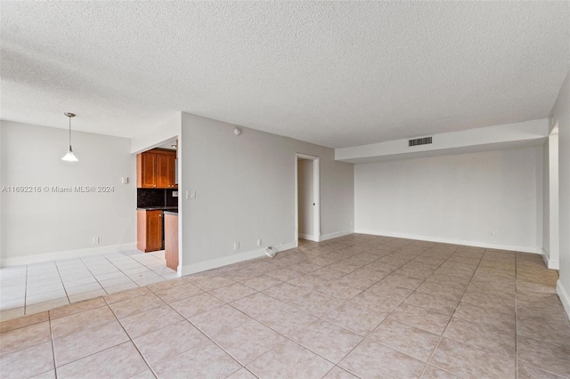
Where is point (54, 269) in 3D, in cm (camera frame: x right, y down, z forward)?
(-385, 133, 410)

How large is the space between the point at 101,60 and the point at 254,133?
2.73m

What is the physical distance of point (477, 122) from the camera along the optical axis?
4.33 metres

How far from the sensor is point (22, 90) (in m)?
2.94

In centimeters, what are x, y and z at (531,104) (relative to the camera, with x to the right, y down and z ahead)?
(348, -120, 347)

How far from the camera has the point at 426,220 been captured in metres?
6.41

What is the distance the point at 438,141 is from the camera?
5.17 meters

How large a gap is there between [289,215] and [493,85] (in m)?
3.95

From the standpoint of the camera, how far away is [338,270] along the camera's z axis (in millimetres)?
3961

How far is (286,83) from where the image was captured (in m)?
2.80

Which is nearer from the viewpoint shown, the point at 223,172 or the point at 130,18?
the point at 130,18

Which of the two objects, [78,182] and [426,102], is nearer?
[426,102]

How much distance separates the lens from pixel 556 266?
3951mm

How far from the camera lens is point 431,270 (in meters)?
3.96

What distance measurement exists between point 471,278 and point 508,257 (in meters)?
1.86

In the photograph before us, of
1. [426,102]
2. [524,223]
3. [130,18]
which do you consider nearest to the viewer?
[130,18]

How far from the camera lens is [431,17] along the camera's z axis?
1.75 metres

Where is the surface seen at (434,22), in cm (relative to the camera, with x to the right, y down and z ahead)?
(110, -123, 181)

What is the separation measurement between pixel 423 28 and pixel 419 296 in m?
2.79

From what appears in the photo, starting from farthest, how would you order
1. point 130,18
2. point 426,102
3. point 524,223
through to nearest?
point 524,223
point 426,102
point 130,18

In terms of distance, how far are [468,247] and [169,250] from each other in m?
6.23

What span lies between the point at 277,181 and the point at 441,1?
13.0ft
